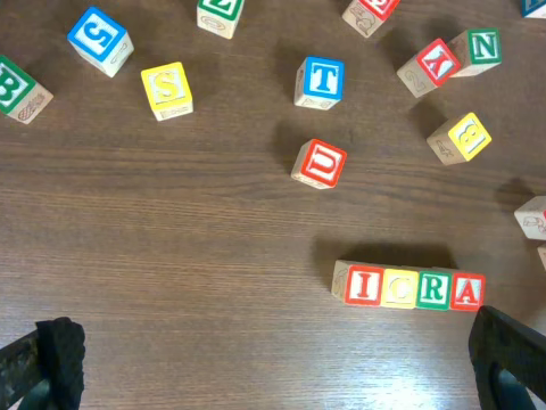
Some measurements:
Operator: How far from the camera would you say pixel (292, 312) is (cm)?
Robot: Depth: 31.1 cm.
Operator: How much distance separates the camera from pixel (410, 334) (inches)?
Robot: About 13.0 in.
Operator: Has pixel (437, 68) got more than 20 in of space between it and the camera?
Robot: No.
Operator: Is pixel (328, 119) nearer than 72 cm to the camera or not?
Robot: Yes.
